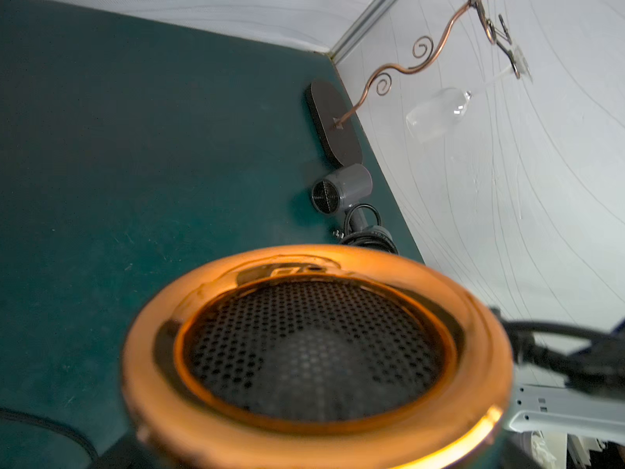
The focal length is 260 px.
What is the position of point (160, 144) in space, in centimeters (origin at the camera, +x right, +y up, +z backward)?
(-20.0, 11.2, -34.2)

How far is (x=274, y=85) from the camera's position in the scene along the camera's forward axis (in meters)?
0.52

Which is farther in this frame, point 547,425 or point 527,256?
point 527,256

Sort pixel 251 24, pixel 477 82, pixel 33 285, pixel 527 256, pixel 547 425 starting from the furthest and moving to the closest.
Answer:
1. pixel 527 256
2. pixel 477 82
3. pixel 251 24
4. pixel 547 425
5. pixel 33 285

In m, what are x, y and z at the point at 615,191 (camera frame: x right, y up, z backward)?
(0.576, 0.077, -0.497)

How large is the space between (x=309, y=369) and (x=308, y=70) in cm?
66.1

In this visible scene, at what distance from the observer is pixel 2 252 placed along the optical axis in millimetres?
230

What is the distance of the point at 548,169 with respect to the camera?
1.796 feet

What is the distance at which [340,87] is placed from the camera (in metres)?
0.69

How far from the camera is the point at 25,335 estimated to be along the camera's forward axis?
0.742 ft

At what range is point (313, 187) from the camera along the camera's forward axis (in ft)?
1.59

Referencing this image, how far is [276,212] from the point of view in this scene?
437mm

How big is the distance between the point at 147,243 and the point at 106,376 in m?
0.13

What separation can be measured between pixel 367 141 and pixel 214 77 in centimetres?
42.2

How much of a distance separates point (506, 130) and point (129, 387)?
73.0 cm

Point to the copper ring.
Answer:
[318, 353]

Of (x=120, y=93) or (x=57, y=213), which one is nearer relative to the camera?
(x=57, y=213)

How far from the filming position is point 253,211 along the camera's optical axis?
40.9 centimetres
